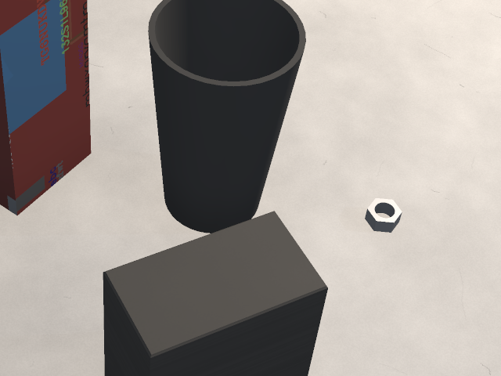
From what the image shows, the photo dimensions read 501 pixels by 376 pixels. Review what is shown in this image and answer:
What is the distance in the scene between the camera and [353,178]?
61.8 centimetres

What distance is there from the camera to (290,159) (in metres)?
0.624

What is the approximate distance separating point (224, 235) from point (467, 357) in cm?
15.0

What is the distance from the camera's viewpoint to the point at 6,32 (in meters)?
0.493

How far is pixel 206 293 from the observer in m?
0.453

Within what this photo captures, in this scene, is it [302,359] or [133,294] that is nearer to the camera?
[133,294]

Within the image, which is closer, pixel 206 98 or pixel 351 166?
pixel 206 98

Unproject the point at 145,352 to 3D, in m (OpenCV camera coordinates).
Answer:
(-0.040, 0.063, 0.434)

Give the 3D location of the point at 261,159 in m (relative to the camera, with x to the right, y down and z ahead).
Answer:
(0.005, -0.014, 0.547)

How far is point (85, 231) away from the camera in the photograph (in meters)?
0.577

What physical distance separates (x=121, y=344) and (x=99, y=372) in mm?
63

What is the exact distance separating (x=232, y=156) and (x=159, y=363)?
129 mm

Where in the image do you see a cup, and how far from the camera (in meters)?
(221, 116), 0.508 meters

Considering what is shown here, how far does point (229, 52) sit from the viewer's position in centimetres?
56.3

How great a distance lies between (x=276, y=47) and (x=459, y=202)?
143 mm

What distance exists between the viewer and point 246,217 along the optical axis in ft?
1.918

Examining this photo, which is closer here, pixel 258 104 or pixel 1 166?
pixel 258 104

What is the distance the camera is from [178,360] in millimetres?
443
